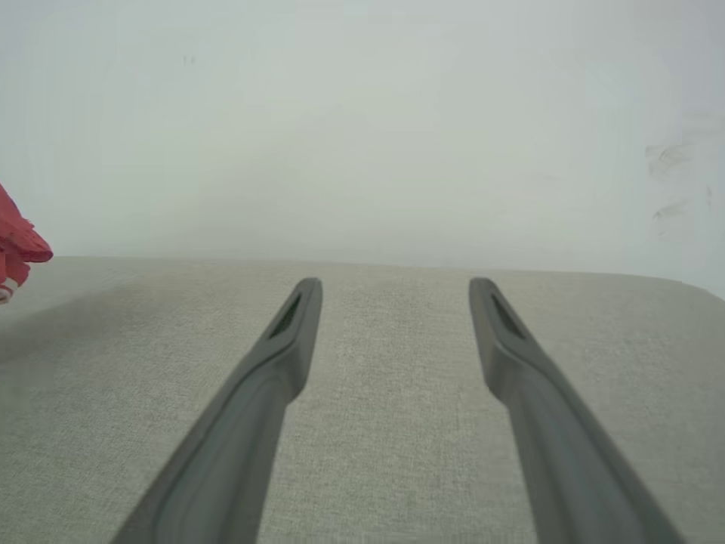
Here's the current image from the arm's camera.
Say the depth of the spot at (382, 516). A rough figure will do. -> 8 inches
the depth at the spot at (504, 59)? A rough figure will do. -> 19 inches
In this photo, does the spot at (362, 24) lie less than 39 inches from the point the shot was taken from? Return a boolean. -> True
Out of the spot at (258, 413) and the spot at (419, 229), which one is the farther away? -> The spot at (419, 229)
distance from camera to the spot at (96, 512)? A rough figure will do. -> 9 inches
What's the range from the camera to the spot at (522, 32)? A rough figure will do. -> 18 inches
